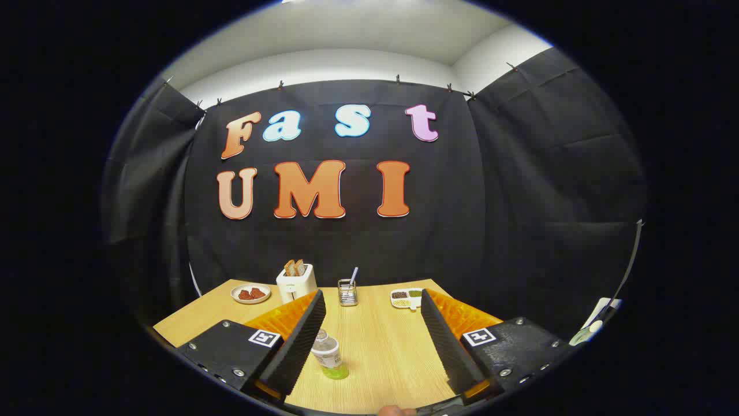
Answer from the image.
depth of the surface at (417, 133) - 91.6 centimeters.
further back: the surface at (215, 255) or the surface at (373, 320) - The surface at (215, 255).
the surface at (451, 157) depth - 92.3 centimeters.
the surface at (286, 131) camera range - 86.3 centimeters.
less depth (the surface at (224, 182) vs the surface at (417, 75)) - The surface at (224, 182).
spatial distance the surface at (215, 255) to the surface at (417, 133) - 145.4 centimeters.
